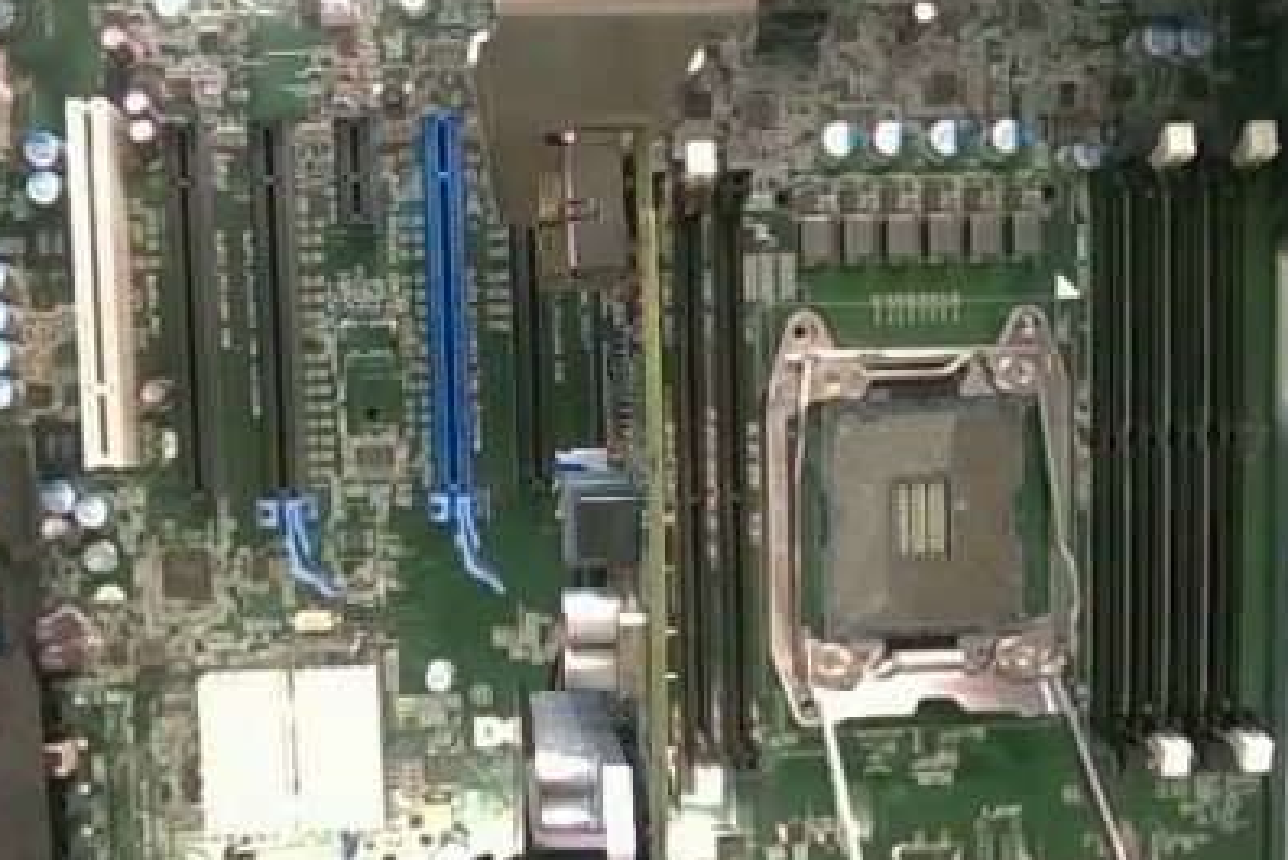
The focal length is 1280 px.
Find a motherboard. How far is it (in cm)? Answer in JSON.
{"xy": [965, 215], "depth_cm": 31.2}
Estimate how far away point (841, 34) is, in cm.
31.0
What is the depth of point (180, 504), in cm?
31.3
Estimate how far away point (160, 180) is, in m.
0.31
